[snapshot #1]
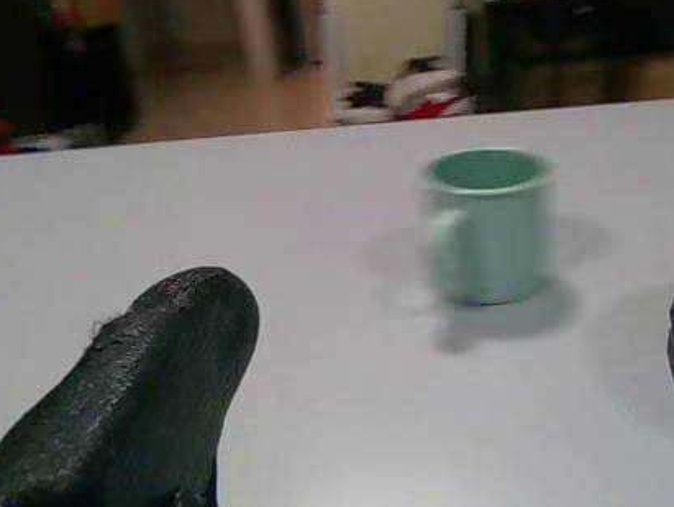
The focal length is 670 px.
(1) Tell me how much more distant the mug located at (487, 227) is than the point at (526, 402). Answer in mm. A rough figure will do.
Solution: about 57 mm
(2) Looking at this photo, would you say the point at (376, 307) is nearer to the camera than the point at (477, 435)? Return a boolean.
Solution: false
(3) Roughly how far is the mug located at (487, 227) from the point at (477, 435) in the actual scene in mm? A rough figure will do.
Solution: about 126 mm
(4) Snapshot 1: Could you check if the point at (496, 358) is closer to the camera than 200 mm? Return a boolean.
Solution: false
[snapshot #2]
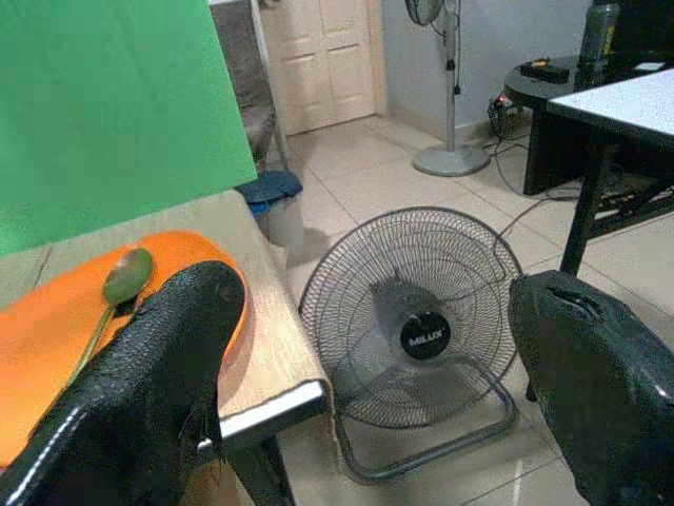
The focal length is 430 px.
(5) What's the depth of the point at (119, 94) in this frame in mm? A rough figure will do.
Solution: about 432 mm
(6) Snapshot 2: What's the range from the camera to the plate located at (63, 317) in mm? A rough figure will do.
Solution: about 353 mm
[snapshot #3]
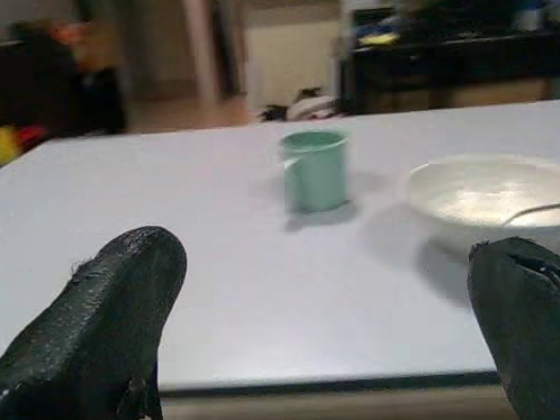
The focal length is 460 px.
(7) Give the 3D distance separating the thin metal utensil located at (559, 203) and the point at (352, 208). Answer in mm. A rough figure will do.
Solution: about 199 mm
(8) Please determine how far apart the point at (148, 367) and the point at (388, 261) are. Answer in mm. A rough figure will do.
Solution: about 343 mm
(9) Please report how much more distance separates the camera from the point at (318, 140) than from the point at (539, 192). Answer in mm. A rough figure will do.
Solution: about 116 mm
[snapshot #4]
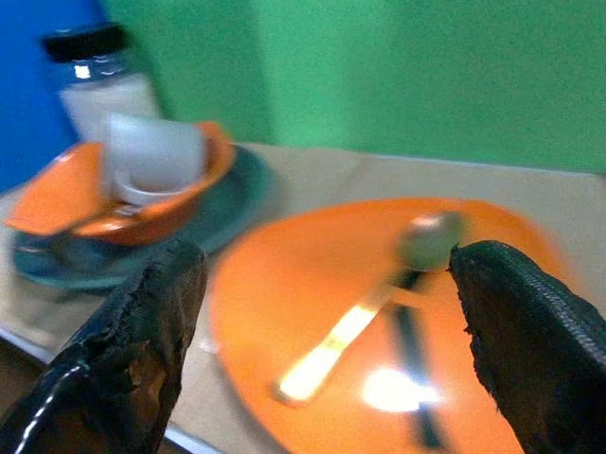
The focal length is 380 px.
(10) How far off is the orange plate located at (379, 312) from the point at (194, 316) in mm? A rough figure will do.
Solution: about 168 mm
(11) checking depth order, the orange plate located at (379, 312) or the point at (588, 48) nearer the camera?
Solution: the orange plate located at (379, 312)
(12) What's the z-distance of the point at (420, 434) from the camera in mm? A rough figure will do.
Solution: about 178 mm
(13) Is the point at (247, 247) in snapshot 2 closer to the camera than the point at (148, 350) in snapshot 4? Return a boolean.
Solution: false
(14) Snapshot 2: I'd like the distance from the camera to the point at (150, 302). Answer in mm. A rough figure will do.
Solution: about 78 mm
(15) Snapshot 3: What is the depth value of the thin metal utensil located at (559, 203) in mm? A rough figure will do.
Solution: about 383 mm
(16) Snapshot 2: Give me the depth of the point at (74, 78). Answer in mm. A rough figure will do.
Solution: about 413 mm
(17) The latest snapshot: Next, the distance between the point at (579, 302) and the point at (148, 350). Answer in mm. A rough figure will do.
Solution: about 75 mm
